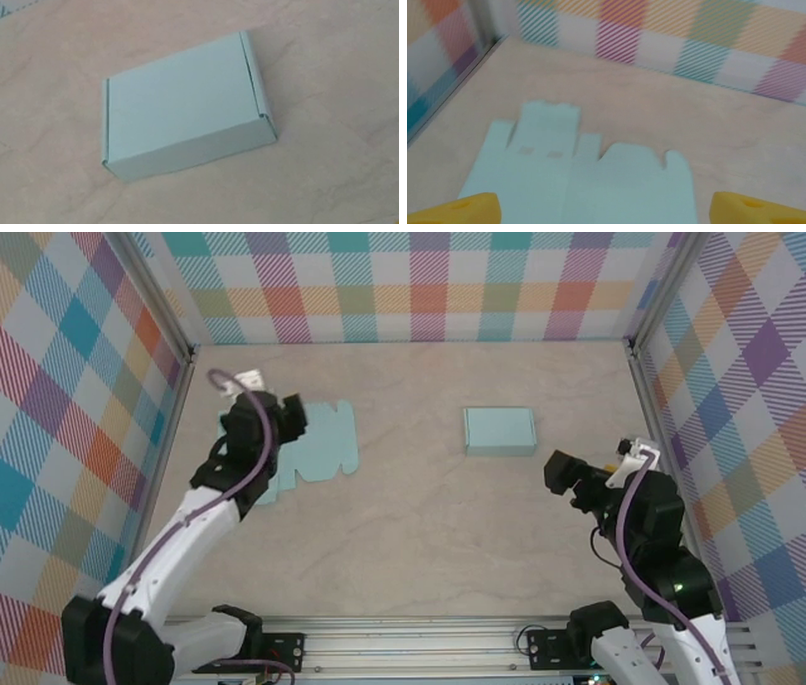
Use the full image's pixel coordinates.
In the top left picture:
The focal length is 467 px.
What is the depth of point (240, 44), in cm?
43.1
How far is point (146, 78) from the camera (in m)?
0.46
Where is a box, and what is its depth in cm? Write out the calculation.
Pixel: (185, 106)
Opposite edges: (100, 133), (262, 85)
Apparent size = sqrt((262 - 100)^2 + (133 - 85)^2) = 169 px
True size: about 15.6 cm
Depth = focal length * true size / apparent size = 467 * 15.6 / 169 = 43.1 cm
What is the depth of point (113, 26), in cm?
60.0
